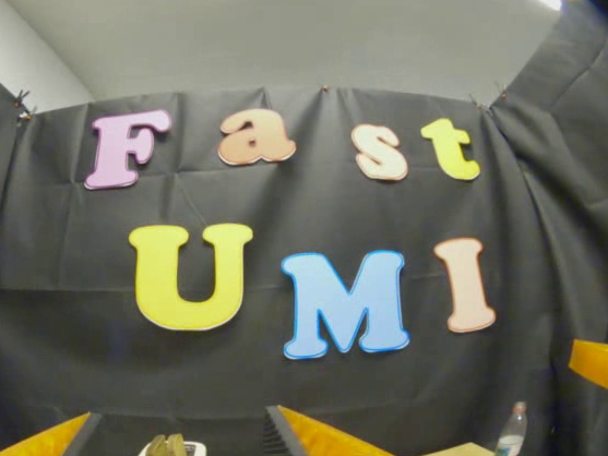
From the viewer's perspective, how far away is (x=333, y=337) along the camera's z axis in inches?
35.89

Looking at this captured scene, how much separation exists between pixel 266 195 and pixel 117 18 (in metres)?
2.294

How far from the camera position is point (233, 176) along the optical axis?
1086 mm

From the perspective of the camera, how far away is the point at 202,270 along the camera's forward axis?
3.098 feet

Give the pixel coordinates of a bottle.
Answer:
(507, 439)

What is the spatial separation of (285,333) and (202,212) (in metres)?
0.474

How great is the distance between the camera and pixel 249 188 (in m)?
1.072

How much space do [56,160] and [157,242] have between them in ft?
2.000

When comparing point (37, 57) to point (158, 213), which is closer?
point (158, 213)

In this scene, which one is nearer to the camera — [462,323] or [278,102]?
[462,323]

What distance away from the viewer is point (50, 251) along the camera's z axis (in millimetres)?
890

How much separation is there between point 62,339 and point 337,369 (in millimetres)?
801

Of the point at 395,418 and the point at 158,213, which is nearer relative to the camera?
the point at 395,418

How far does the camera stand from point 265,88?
1294 mm

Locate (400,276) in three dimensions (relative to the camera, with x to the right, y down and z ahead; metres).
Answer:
(0.290, 0.149, 0.995)

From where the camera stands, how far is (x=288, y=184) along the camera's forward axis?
1.088 m

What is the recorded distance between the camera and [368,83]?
291.5 cm

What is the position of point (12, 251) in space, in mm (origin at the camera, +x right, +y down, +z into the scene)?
(-963, 70, 864)
